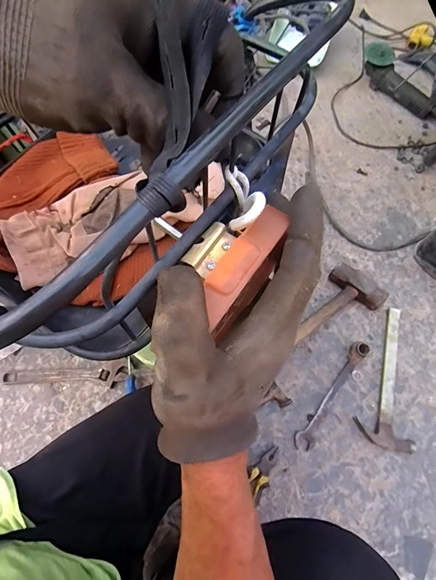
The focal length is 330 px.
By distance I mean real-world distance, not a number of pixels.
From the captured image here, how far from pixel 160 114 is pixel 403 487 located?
2.739 ft

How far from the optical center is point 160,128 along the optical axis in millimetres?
153

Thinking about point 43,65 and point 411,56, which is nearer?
point 43,65

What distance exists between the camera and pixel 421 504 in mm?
676

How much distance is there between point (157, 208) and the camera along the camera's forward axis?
12.8cm

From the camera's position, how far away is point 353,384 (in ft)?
2.532

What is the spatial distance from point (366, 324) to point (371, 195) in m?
0.410

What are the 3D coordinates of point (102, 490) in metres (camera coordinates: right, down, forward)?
(-0.147, 0.255, 0.419)

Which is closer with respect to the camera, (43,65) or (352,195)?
(43,65)

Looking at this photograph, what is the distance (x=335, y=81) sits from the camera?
118.9cm

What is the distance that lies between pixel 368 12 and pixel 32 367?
5.798ft

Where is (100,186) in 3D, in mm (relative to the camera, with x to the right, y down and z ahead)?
(-106, -93, 303)

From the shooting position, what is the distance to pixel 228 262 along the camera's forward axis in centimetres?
18.1

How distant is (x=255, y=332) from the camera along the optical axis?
180 mm

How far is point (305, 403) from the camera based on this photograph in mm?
746

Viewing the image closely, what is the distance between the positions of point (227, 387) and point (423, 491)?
2.493 ft

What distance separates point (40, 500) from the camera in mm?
401

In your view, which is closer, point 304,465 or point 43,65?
point 43,65

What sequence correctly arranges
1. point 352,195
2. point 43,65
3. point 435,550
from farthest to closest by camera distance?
point 352,195, point 435,550, point 43,65

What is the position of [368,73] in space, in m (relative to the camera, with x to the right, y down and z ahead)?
(0.524, -0.753, 1.176)

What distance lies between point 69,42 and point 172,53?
0.128 feet

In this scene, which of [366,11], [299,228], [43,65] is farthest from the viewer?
[366,11]

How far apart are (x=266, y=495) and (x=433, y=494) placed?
344 mm
